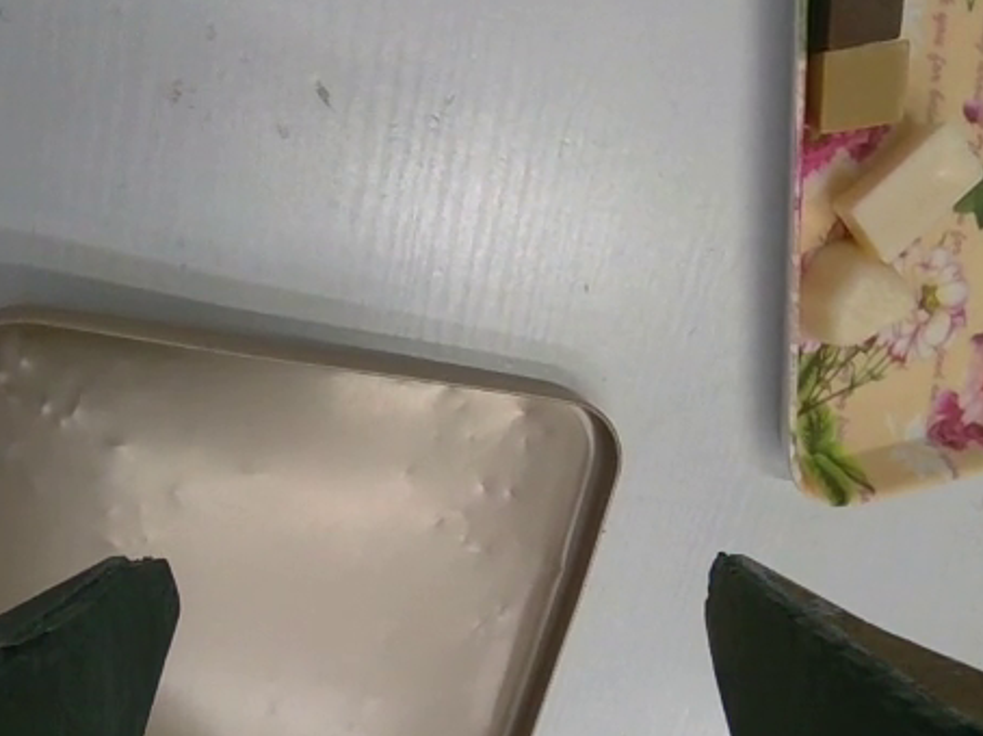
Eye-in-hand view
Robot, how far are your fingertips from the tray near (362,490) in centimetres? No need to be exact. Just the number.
12
